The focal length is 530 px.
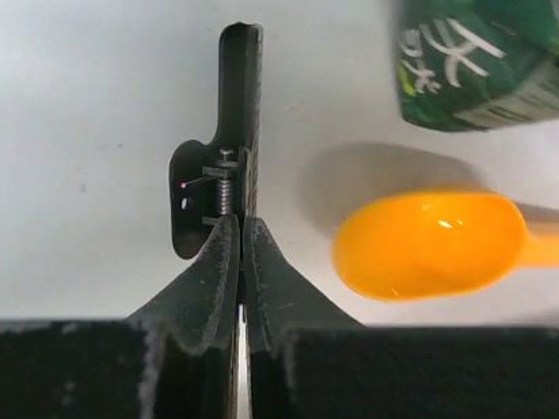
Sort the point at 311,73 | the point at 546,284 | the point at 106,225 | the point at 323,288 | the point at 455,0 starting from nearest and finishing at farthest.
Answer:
the point at 455,0
the point at 106,225
the point at 311,73
the point at 323,288
the point at 546,284

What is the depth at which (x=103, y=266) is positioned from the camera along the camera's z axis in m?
0.243

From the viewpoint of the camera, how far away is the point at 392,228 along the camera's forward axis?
246mm

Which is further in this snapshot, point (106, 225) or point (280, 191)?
point (280, 191)

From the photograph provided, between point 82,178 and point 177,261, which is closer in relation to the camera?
point 82,178

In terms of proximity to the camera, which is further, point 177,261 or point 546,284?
point 546,284

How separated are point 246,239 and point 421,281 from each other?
0.544 feet

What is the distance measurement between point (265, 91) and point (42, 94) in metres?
0.101

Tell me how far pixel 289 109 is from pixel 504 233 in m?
0.132

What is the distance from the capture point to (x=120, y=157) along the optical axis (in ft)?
0.764

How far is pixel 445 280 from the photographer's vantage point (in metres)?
0.282

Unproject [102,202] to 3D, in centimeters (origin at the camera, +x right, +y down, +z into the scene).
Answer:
(-8.1, -0.4, 23.5)

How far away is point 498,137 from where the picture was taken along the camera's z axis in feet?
1.063

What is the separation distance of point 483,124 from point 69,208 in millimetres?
200

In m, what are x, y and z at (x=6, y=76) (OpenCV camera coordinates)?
(-0.113, -0.055, 0.206)

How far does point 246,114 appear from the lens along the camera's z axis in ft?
0.526

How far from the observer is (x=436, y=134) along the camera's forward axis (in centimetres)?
30.3

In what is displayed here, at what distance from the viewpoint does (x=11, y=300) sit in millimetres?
230

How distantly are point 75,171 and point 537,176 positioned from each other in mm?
280

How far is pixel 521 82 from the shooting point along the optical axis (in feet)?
0.691

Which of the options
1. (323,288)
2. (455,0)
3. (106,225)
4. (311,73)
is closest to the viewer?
(455,0)

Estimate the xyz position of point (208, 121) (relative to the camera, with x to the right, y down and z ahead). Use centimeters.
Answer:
(-3.5, -4.2, 24.6)

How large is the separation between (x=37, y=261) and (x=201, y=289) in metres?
0.165
